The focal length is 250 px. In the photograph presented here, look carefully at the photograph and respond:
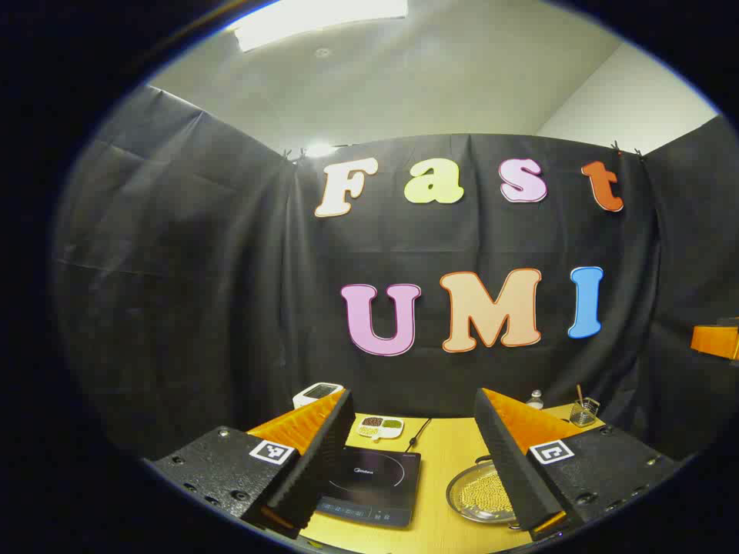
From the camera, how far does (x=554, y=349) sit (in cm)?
65.3

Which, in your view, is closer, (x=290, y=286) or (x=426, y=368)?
(x=426, y=368)

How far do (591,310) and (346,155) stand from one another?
121.8 centimetres

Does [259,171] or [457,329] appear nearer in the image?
[457,329]

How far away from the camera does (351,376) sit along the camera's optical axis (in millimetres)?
857

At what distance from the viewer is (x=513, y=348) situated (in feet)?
2.266

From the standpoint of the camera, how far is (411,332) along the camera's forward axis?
790 millimetres

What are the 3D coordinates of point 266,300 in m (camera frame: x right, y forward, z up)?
(-0.425, 0.943, -0.103)

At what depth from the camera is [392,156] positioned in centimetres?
88.3

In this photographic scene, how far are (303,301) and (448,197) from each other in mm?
693

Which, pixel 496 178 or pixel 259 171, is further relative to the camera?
pixel 259 171

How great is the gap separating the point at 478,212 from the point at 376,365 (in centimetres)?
70.1

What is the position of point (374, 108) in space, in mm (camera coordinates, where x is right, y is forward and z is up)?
(-27, 875, 874)

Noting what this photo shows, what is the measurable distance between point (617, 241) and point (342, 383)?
124.4 centimetres

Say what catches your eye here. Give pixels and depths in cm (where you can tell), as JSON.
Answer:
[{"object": "table", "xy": [446, 461], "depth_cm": 46.7}, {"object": "pot", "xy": [480, 492]}, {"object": "induction cooktop", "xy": [372, 485]}]

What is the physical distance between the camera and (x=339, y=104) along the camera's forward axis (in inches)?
33.95

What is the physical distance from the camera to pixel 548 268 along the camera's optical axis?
0.671 m

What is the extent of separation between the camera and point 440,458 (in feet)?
1.582
